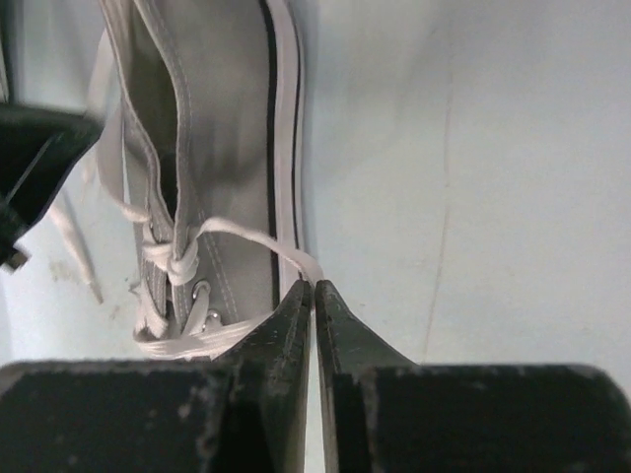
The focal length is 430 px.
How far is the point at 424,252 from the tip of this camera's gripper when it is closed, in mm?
65

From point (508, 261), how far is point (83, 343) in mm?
323

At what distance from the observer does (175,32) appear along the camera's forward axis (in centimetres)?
16.1

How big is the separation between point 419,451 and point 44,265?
0.378m

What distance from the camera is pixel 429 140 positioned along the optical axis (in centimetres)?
17.5

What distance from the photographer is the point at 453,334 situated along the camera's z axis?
0.193 metres

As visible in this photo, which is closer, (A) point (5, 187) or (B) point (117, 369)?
(B) point (117, 369)

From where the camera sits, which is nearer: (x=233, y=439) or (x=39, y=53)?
(x=233, y=439)

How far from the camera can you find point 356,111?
0.186 metres

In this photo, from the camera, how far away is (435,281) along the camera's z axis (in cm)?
19.0

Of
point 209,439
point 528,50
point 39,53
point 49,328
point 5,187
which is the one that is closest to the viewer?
point 209,439

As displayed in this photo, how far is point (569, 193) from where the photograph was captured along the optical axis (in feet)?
0.516

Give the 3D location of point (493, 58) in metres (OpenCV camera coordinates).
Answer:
(0.066, -0.066, 0.157)

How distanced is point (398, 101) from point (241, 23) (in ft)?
0.244

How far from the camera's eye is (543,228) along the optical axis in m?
0.164

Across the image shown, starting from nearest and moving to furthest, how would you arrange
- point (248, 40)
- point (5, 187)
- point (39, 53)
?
point (248, 40)
point (5, 187)
point (39, 53)

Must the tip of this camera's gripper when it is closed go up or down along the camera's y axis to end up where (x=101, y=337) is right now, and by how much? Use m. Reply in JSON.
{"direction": "down", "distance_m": 0.060}

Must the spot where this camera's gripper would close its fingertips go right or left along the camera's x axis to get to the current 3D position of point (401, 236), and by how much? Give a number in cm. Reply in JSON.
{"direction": "right", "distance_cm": 4.0}

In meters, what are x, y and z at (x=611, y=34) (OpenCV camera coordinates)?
(0.098, -0.067, 0.140)

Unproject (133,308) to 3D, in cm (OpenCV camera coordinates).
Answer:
(-12.8, 5.1, 29.6)

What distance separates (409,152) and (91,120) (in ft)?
0.610

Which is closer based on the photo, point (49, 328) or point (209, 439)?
point (209, 439)

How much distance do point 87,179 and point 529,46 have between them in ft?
0.876

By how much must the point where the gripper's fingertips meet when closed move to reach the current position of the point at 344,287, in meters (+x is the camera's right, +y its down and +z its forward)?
(0.016, 0.007, 0.063)

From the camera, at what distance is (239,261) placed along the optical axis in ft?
0.636

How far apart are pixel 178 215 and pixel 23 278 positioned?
10.73 inches

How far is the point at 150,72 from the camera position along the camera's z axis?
0.538 ft
